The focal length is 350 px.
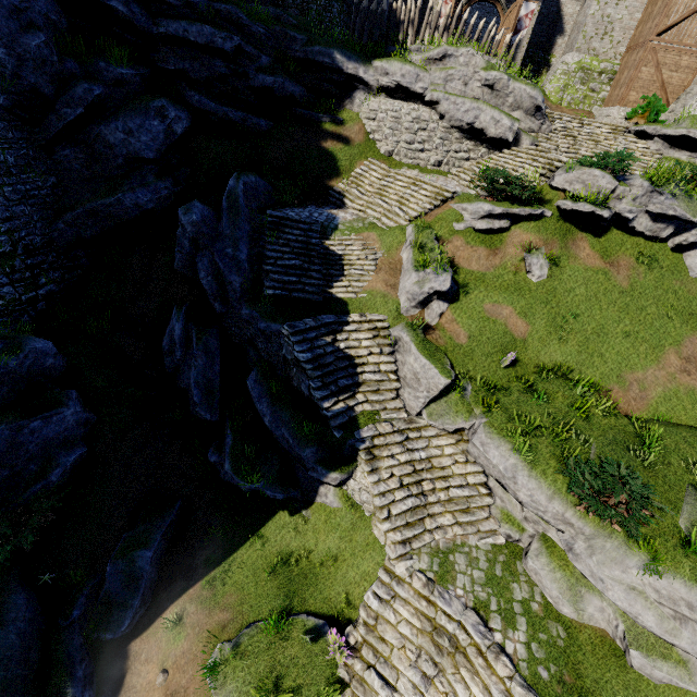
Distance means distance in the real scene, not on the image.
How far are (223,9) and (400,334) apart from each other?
574 inches

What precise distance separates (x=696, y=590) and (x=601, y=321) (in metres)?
8.92

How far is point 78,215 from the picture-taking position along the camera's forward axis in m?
13.2

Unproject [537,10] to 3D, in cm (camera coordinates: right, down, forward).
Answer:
(1137, -2035, 2097)

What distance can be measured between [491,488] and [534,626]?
3.51 m

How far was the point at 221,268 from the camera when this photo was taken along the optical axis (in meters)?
12.9

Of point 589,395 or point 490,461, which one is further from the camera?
point 589,395

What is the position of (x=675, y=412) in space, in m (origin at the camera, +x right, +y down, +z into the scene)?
(11.28, 2.20, 12.02)

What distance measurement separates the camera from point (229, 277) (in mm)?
12789

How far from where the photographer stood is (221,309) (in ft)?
45.5

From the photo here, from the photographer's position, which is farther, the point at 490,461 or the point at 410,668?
the point at 490,461

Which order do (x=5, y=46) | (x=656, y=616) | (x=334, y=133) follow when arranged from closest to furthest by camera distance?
(x=656, y=616) < (x=5, y=46) < (x=334, y=133)

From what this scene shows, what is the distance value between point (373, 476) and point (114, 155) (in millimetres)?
14975

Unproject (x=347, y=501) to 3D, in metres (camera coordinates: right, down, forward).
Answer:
(-0.02, 4.76, 10.85)

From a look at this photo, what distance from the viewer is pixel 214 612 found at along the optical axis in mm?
9953

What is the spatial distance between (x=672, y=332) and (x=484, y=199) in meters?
8.81

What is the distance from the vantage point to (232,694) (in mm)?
8227

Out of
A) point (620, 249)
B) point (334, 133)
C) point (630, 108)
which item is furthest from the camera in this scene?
point (630, 108)

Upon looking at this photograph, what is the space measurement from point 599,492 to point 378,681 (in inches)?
281

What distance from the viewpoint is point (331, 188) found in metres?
17.5

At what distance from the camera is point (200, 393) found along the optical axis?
1299 cm

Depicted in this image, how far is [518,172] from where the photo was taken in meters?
15.8

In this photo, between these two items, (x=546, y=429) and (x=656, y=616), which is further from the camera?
(x=546, y=429)
